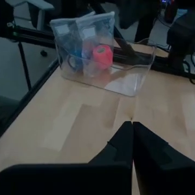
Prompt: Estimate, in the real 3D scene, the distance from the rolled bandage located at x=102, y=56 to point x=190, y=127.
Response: 30.6 centimeters

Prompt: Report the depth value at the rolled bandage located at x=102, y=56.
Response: 51.2 centimeters

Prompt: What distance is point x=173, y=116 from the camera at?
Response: 43.3 centimeters

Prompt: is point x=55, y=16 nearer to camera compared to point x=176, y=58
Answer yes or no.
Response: No

